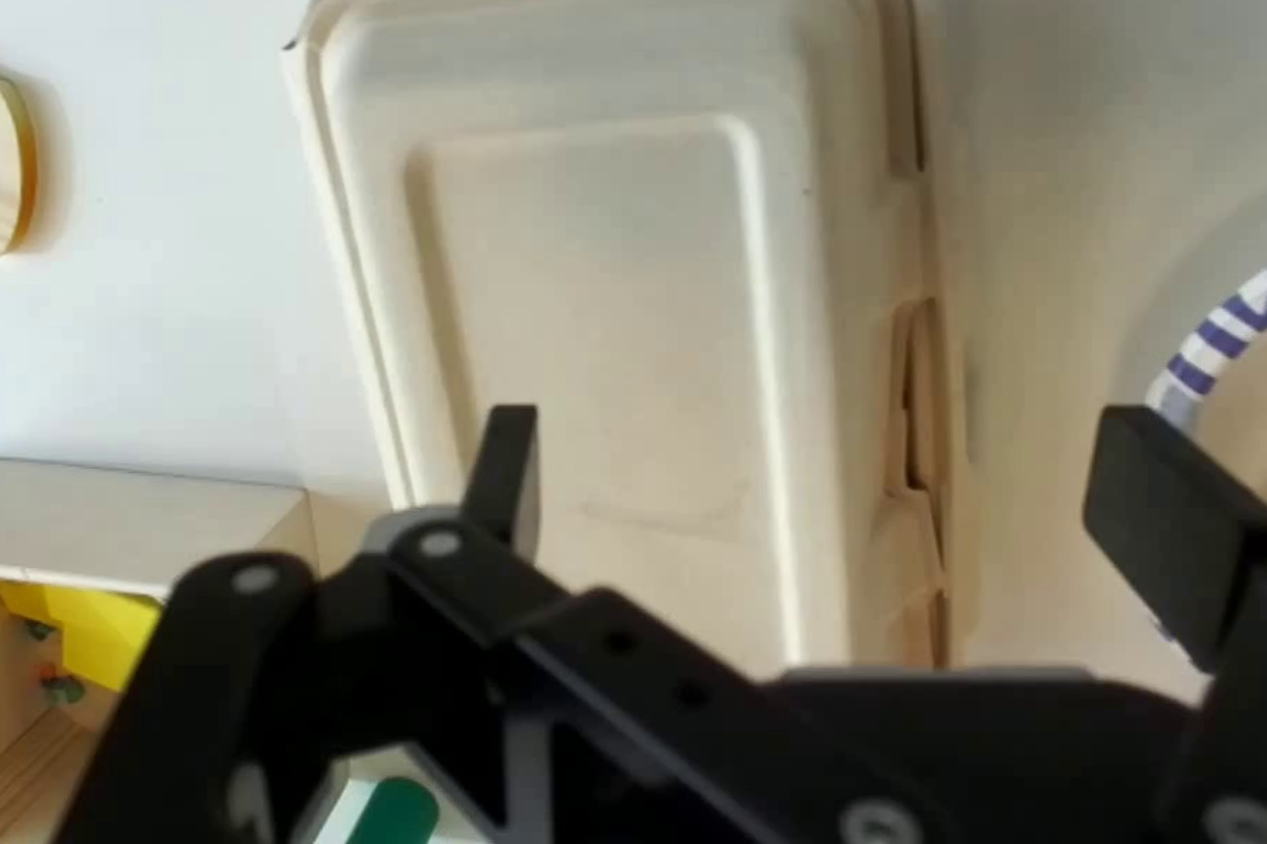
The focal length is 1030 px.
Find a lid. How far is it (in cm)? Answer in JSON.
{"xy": [613, 146], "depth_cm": 22.0}
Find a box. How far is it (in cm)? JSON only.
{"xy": [46, 524], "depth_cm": 34.4}
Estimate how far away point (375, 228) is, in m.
0.239
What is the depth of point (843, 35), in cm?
21.4
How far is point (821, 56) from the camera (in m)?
0.210
